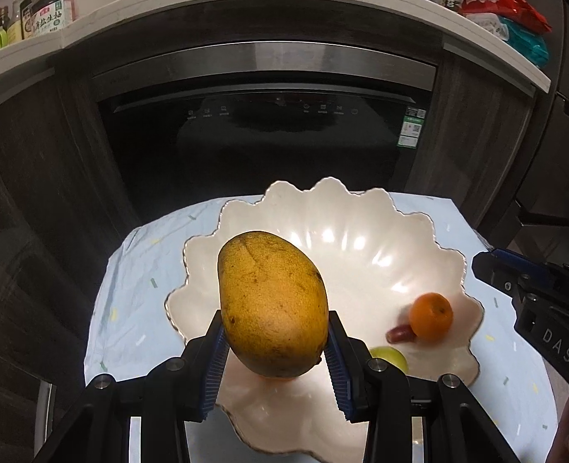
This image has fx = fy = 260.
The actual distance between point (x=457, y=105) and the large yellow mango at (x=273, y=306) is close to 515 millimetres.
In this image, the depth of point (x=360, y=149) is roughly 444 millimetres.
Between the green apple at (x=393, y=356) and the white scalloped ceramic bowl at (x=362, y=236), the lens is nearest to the green apple.
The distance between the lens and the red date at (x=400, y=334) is 214 millimetres.
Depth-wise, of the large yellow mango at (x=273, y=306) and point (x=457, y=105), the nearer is the large yellow mango at (x=273, y=306).
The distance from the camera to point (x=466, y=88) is 336 millimetres.
